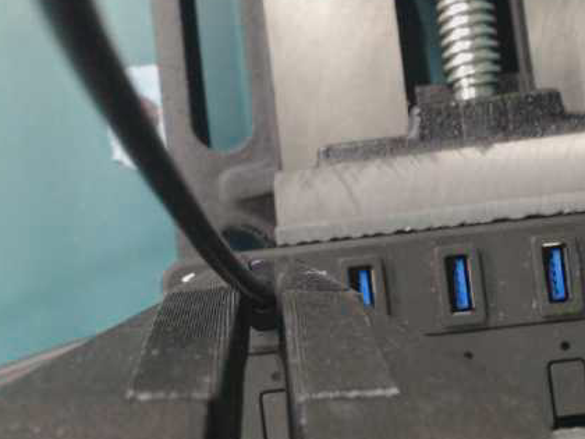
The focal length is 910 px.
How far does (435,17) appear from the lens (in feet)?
0.835

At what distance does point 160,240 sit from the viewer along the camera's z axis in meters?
0.256

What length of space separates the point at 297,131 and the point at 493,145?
5.1 cm

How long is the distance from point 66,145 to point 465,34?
11.7cm

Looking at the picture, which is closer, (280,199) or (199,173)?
(280,199)

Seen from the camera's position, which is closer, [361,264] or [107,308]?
[361,264]

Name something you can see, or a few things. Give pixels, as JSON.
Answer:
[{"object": "USB", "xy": [261, 308]}]

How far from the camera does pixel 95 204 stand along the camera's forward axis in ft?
0.848

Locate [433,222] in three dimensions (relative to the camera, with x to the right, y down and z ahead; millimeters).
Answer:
(31, 1, 199)

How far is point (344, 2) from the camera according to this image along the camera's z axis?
23.0cm

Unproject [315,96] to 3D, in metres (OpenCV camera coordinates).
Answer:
(0.006, -0.031, 0.229)

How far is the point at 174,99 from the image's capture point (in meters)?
0.252

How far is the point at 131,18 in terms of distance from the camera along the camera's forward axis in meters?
0.263

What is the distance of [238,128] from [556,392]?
0.116 metres

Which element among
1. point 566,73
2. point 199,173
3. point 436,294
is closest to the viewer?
point 436,294

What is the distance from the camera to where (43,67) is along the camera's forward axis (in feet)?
0.863

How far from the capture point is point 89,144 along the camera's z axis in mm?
260

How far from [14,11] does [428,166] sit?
0.138m
